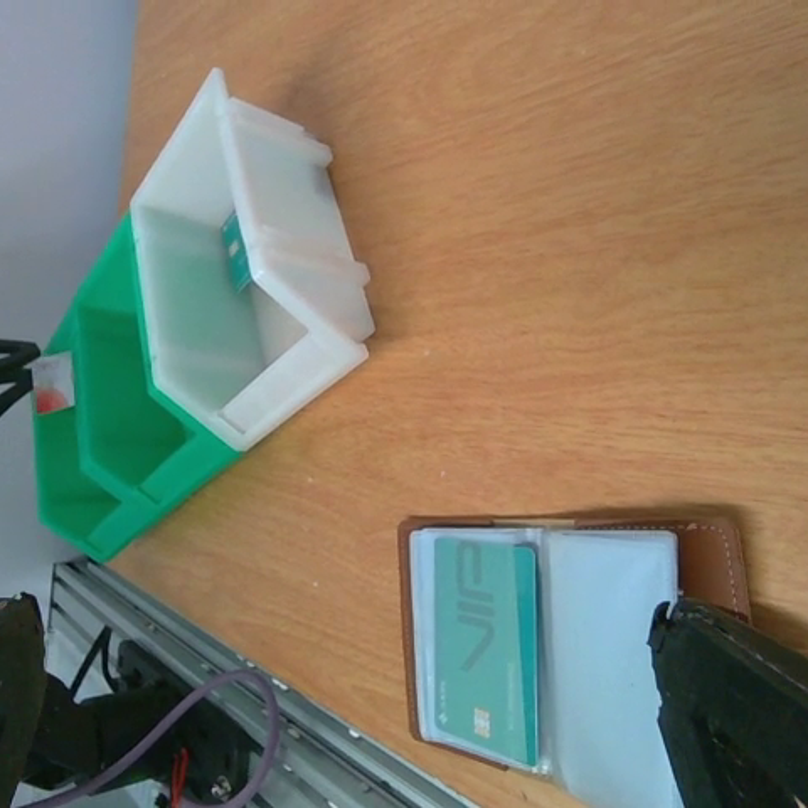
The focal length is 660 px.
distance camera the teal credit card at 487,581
~280 millimeters.

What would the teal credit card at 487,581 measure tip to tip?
~86 millimeters.

